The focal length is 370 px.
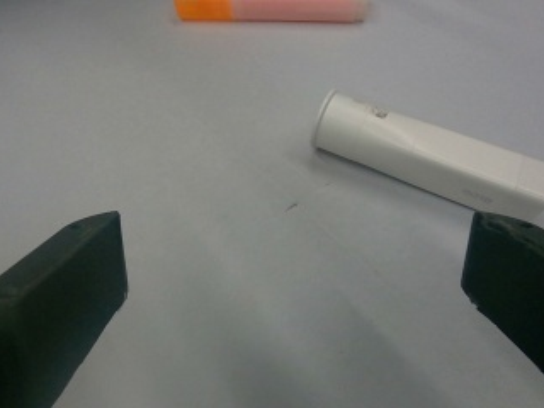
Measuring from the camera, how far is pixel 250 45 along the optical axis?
215 mm

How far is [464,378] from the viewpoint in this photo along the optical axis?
11.9cm

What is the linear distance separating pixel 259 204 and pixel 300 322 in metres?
0.051

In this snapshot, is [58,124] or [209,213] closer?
[209,213]

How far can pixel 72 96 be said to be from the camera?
199 millimetres

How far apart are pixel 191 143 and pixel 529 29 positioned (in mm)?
196

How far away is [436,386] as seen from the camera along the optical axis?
0.387 feet

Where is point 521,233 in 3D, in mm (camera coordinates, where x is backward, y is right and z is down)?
(-78, 52, 6)

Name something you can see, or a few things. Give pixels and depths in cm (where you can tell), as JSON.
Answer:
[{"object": "white marker", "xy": [436, 160], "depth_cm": 13.9}, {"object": "highlighter", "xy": [271, 9]}]

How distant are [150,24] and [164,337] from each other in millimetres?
196

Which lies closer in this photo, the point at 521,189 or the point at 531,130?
the point at 521,189

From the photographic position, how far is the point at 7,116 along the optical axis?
0.192 metres

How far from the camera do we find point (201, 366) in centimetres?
12.4

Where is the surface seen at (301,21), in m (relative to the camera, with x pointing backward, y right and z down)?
(-0.224, 0.018, -0.111)

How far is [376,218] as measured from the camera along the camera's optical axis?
0.150 m

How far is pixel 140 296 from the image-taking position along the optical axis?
0.137 m

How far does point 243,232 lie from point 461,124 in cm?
11.4

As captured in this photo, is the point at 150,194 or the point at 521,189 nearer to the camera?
the point at 521,189
